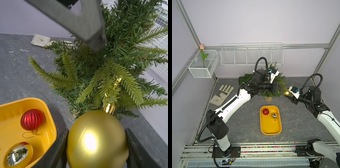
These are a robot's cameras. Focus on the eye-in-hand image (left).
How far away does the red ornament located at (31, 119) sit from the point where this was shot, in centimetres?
Estimated at 28.7cm.
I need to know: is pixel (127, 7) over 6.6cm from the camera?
Yes
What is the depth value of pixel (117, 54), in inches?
7.2in from the camera.
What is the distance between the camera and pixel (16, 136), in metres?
0.299m.
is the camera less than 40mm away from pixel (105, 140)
No
